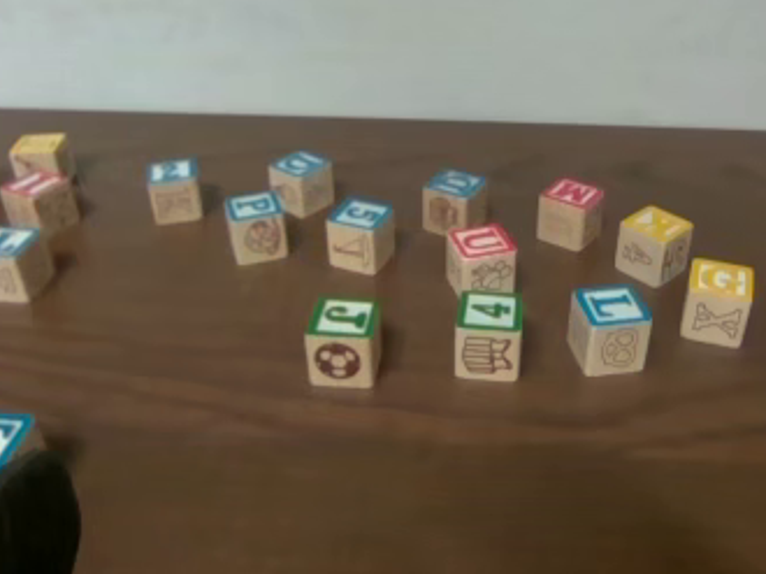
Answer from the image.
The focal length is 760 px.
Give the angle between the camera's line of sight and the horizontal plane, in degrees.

35 degrees

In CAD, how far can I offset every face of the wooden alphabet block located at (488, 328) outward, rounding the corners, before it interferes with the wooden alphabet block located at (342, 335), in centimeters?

3.4 centimetres

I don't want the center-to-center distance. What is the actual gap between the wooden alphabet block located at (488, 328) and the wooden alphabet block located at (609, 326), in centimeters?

2.7 centimetres

